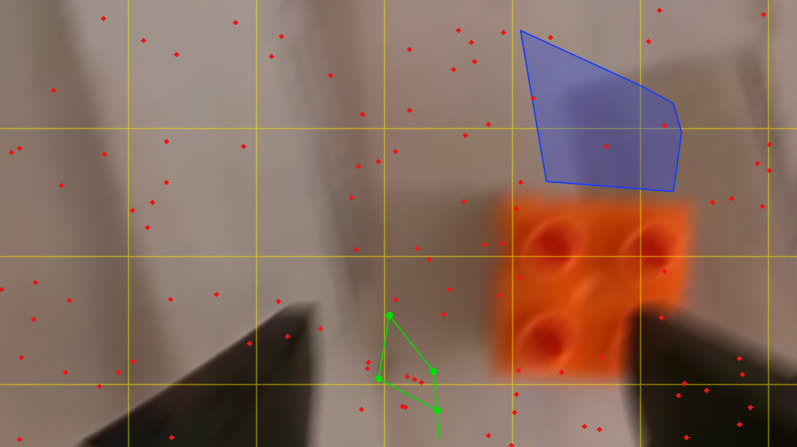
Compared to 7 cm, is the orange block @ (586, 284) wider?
No
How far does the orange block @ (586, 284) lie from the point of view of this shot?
13.0 cm
